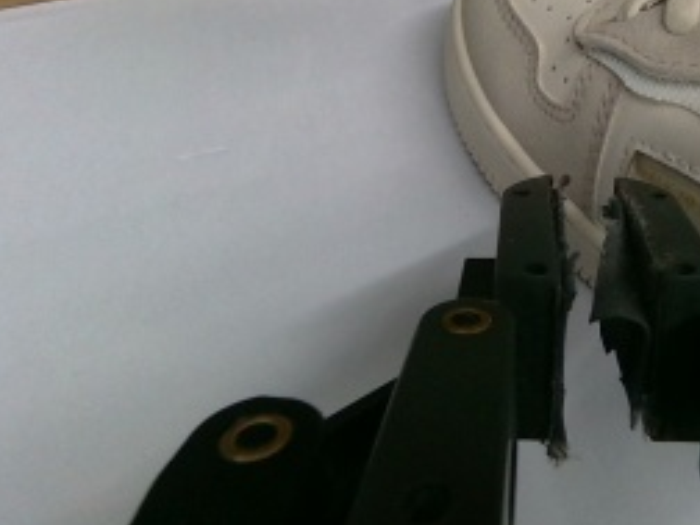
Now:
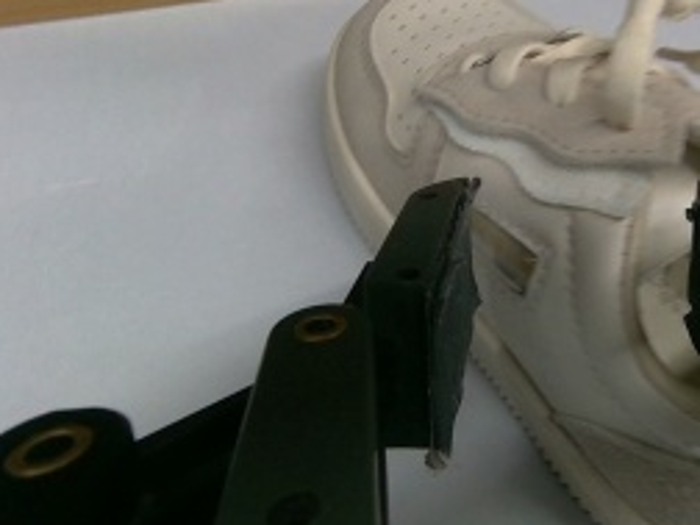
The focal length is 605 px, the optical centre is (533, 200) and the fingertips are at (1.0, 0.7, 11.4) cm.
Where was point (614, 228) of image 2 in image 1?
out of view
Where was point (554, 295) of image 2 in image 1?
out of view
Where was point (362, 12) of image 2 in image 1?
out of view
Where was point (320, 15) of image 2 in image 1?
out of view
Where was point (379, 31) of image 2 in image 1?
out of view
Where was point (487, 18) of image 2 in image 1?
out of view
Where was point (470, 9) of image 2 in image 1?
out of view
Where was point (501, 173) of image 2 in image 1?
[693, 123]
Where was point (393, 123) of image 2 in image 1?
[545, 75]
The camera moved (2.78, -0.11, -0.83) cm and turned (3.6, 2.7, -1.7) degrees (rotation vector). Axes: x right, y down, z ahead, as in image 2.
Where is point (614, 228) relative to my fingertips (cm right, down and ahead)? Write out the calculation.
Same point in image 1: out of view, so can't triangulate
Depth ≈ 10.0 cm
Right of the camera = (x − centre x) × depth / focal length = (614 − 533) × 10.0 / 605 = 1.3 cm
Down from the camera = (y − centre y) × depth / focal length = (228 − 200) × 10.0 / 605 = 0.5 cm
From the fingertips = (right, down, depth) − fingertips = (1.3, 0.5, 10.0) − (1.0, 0.7, 11.4) = (0.3, -0.2, -1.4) cm
Would the fingertips close on that exact spot? yes
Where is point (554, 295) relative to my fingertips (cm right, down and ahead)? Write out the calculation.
Same point in image 1: out of view, so can't triangulate
Depth ≈ 10.6 cm
Right of the camera = (x − centre x) × depth / focal length = (554 − 533) × 10.6 / 605 = 0.4 cm
Down from the camera = (y − centre y) × depth / focal length = (295 − 200) × 10.6 / 605 = 1.7 cm
From the fingertips = (right, down, depth) − fingertips = (0.4, 1.7, 10.6) − (1.0, 0.7, 11.4) = (-0.6, 1.0, -0.8) cm
Would the fingertips close on that exact spot? yes
